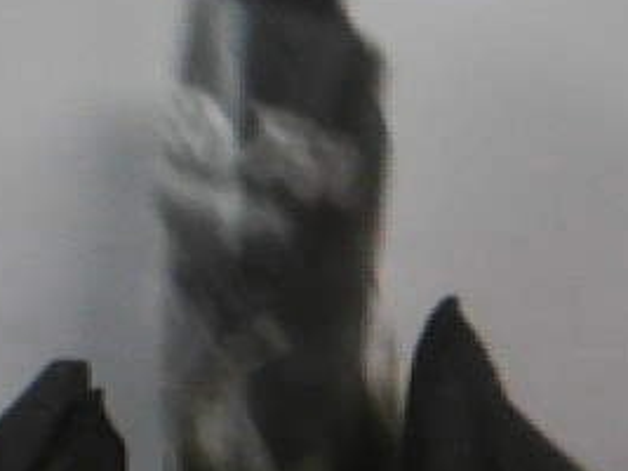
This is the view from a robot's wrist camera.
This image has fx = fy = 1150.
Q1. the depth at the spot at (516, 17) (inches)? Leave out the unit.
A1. 5.7

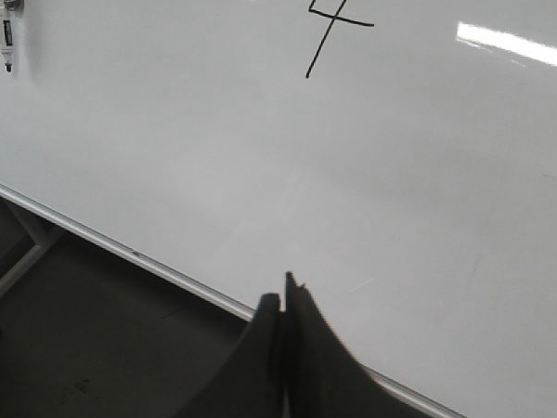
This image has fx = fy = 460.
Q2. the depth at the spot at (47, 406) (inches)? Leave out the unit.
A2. 43.6

